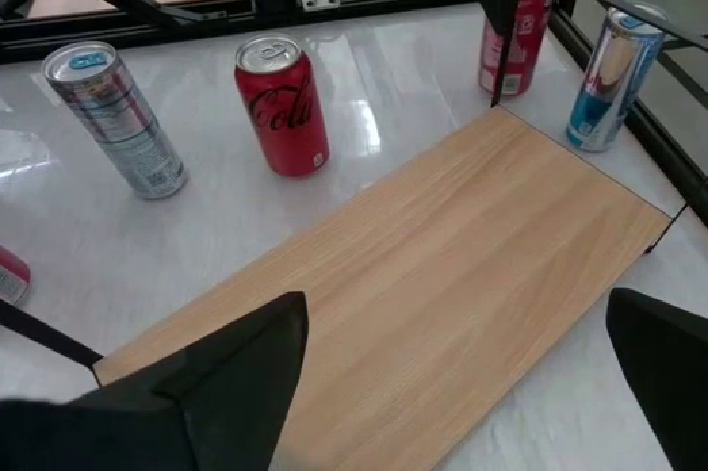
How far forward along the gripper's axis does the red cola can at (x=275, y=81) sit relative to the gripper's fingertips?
28.3 centimetres
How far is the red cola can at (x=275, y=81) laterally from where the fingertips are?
left 12.3 centimetres
